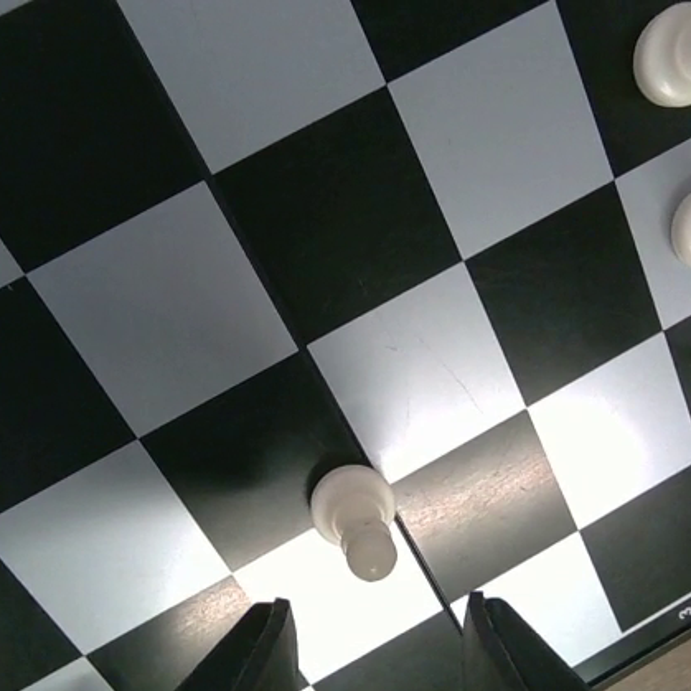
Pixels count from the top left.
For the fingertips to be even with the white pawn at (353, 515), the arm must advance 2.4cm.
